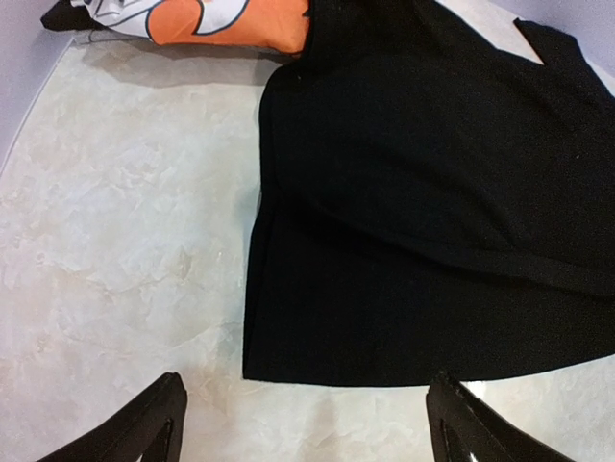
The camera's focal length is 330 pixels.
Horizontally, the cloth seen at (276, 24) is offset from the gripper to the left.
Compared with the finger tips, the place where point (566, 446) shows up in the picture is lower.
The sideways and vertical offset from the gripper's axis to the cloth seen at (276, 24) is 2.1 cm left and 13.1 cm up.
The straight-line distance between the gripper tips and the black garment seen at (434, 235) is 16.5 cm.
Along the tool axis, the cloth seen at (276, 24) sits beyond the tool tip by 18.0 cm.
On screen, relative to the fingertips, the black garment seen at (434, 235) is higher.
